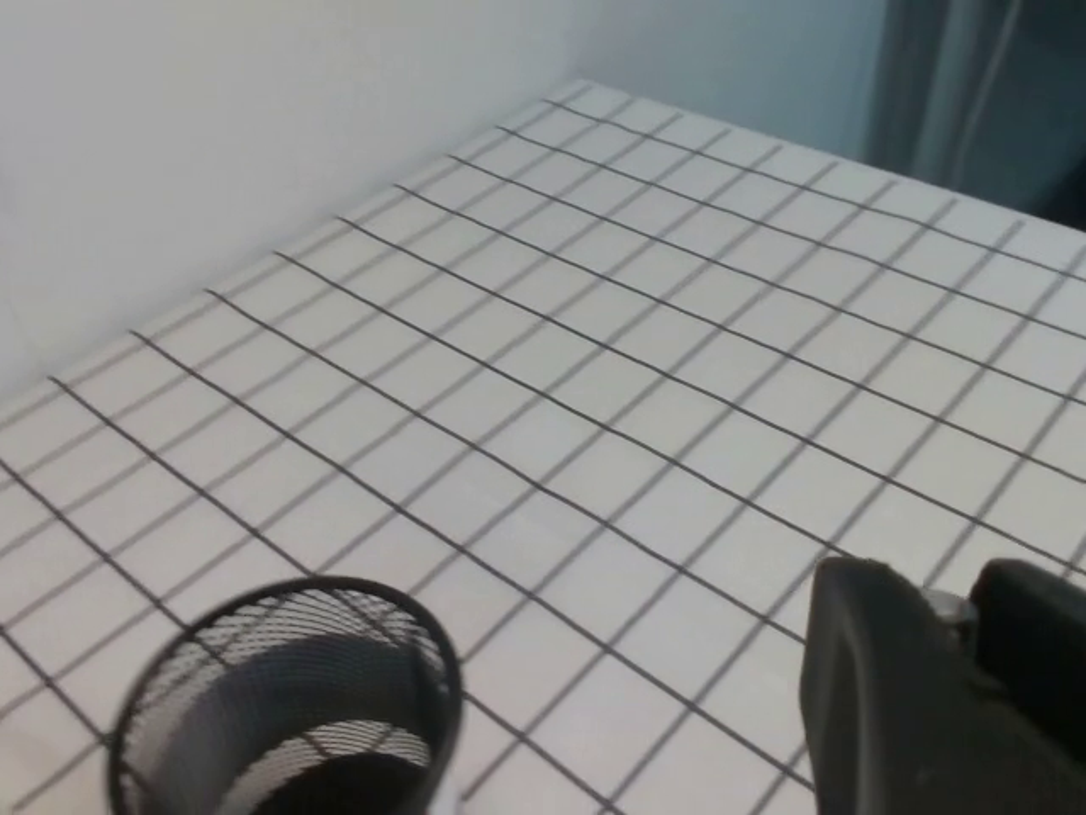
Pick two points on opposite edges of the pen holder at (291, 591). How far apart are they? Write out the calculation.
Physical size ≈ 8.5 cm
Opposite edges: (126, 696), (462, 696)
Size in pixels = 462 − 126 = 336 px
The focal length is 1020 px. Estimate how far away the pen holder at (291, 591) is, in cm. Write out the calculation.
Distance from the camera = focal length × physical size ÷ size in pixels = 1020 × 8.5 ÷ 336 = 25.8 cm
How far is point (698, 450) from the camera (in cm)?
45.9
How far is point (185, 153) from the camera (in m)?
0.53
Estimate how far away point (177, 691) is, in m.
0.28
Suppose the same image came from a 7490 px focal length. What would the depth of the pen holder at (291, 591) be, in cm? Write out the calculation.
Distance from the camera = focal length × physical size ÷ size in pixels = 7490 × 8.5 ÷ 336 = 189.5 cm
